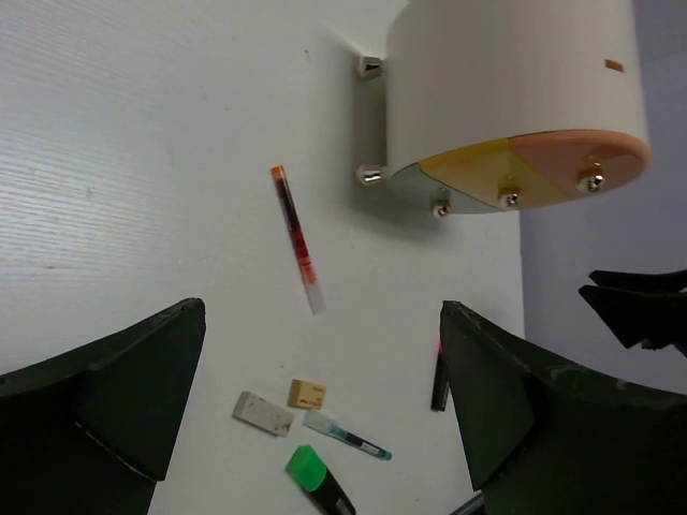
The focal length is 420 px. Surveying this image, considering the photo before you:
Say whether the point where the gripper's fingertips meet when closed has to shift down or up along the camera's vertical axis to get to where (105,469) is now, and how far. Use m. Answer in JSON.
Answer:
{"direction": "down", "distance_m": 0.027}

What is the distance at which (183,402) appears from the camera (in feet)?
0.43

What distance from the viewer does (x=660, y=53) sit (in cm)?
73.3

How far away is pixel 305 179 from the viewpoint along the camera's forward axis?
40.9cm

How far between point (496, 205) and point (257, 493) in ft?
1.25

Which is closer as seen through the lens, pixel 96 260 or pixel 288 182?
pixel 96 260

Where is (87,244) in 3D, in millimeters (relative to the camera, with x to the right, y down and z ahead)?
(-156, -11, 264)

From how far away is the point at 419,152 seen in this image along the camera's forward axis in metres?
0.38

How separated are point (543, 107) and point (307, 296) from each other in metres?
0.25

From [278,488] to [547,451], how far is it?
34.0 cm

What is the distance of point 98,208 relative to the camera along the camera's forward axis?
0.885 feet

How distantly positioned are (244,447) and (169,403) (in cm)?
24.4

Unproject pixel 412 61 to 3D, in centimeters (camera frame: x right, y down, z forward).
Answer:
(7.1, -18.5, 38.7)

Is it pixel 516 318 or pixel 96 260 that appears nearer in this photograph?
pixel 96 260

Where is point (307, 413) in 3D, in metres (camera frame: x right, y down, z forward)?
(-0.026, 0.141, 0.389)

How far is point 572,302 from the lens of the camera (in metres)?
0.81

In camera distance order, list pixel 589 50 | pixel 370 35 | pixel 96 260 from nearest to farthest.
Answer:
pixel 96 260 → pixel 589 50 → pixel 370 35

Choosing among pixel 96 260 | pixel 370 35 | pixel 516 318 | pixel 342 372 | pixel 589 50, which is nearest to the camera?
pixel 96 260

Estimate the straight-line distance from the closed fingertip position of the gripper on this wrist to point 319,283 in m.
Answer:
0.26

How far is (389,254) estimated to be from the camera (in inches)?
19.79

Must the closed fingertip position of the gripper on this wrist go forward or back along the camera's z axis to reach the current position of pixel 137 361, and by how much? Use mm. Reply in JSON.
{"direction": "back", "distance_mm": 48}

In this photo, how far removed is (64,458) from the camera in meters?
0.07

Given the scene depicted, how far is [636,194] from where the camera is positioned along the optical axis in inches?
29.75

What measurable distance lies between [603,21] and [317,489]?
0.46 metres

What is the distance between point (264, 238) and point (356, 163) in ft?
0.52

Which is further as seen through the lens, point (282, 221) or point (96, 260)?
point (282, 221)

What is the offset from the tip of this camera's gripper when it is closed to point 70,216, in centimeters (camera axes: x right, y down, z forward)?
(-15.8, -4.5, 10.9)
